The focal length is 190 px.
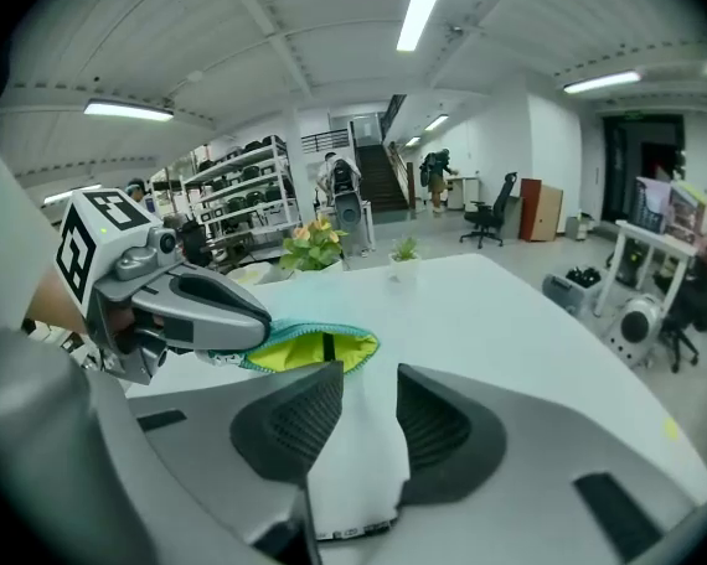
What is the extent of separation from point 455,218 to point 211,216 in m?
4.623

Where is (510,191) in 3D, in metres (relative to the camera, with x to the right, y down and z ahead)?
(2.079, -1.223, 1.871)

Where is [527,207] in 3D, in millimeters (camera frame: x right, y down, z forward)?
(2673, -1160, 2092)

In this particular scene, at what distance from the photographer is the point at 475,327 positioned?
0.725 feet

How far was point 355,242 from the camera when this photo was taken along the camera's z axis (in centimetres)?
287.4

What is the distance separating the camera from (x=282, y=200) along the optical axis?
104.28 inches

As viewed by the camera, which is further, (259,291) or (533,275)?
(533,275)

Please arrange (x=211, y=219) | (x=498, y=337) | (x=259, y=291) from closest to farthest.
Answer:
(x=498, y=337)
(x=259, y=291)
(x=211, y=219)

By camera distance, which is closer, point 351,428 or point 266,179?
point 351,428

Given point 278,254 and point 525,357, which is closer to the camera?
point 525,357

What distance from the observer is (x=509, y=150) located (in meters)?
2.102

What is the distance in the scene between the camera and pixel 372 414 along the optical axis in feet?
0.513

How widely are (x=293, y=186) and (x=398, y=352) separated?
3478 millimetres

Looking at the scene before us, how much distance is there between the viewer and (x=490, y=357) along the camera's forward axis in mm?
175

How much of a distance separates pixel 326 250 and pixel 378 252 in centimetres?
259.6

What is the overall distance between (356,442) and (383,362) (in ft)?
0.306

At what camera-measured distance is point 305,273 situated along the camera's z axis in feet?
0.973

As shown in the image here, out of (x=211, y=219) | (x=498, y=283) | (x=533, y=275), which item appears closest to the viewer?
(x=498, y=283)

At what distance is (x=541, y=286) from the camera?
129.4 cm

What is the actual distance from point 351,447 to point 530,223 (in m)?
3.509

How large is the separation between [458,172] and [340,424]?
5141mm

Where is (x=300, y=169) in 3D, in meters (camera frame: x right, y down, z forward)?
(-0.939, -1.948, 2.922)

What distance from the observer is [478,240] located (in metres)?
2.565
